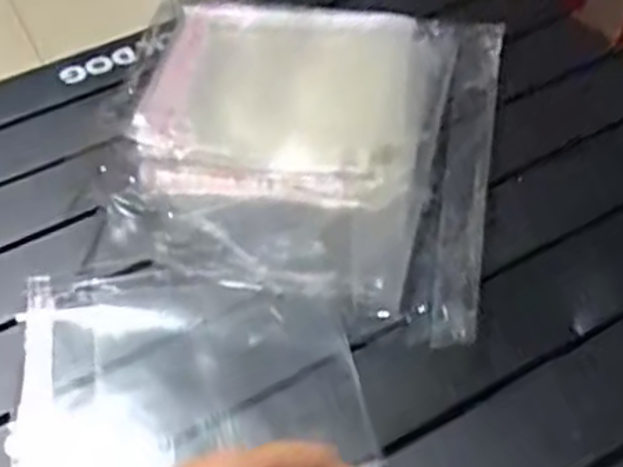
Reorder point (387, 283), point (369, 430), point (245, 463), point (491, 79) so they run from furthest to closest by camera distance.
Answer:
point (491, 79), point (387, 283), point (369, 430), point (245, 463)

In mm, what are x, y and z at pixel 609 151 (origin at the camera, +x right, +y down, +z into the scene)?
(196, -54, 579)

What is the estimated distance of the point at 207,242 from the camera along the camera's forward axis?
1.645ft

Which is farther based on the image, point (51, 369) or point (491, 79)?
point (491, 79)

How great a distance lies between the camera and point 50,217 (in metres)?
0.527

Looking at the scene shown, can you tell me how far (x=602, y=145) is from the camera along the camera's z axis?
0.582 m

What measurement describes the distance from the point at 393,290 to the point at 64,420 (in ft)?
0.630

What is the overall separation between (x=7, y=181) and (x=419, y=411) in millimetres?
310

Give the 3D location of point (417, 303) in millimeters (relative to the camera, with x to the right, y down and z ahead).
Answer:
(58, 38, 473)

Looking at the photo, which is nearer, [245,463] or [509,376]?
[245,463]

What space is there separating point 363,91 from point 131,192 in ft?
0.590

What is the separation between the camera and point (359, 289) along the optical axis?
477 millimetres

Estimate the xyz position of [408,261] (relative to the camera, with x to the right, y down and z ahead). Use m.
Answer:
(0.055, 0.016, 0.492)

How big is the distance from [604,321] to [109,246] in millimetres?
285

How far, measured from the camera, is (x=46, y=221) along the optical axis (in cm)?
52.3

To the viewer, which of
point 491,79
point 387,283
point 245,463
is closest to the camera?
point 245,463

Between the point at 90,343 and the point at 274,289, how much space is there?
108 millimetres

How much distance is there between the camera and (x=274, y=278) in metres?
0.489

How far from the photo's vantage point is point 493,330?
1.532ft

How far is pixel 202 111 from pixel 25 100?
0.155m

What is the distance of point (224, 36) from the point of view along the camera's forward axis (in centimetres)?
65.1

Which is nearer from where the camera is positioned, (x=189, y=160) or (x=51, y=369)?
(x=51, y=369)

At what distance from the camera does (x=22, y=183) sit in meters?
0.550
